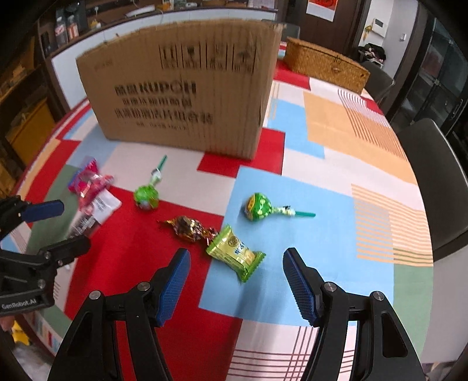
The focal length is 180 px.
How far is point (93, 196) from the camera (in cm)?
15.4
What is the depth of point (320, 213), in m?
0.182
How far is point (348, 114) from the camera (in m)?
0.302
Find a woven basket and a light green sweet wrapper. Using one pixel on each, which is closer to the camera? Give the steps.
Woven basket: pixel (307, 58), depth: about 34.6 cm
Light green sweet wrapper: pixel (226, 248), depth: about 14.3 cm
Compare the depths: 14.3 < 34.6
Closer to the camera: light green sweet wrapper
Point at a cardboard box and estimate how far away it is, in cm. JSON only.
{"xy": [192, 85], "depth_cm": 13.1}
